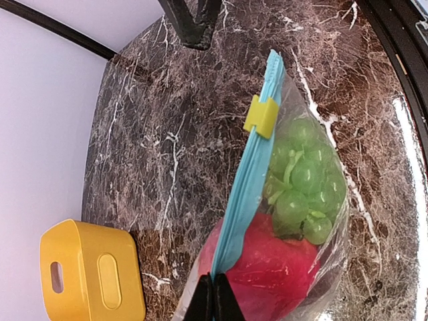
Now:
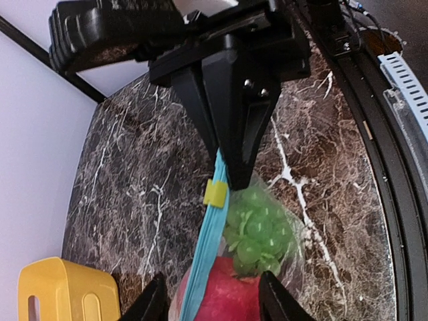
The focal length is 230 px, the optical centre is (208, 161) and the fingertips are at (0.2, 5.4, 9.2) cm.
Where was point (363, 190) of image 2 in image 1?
[400, 130]
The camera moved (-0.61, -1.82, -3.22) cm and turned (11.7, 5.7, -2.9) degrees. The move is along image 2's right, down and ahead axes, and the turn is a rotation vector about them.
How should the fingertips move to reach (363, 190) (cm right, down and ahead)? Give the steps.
Same point in image 1: (400, 130)
Lens distortion: too large to triangulate
Depth ≈ 22.8 cm
Right of the camera ≈ 18.4 cm
Down from the camera ≈ 3.4 cm
Offset = (right, down, depth) − fingertips = (18.4, 3.4, 22.8) − (0.2, 5.4, 9.2) = (18.2, -2.0, 13.6) cm
Between the fingers? no
